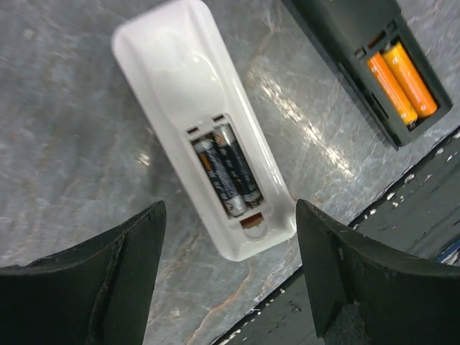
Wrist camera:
[INFO] fingertips nearer the white remote at (180, 65) or the black remote at (338, 29): white remote
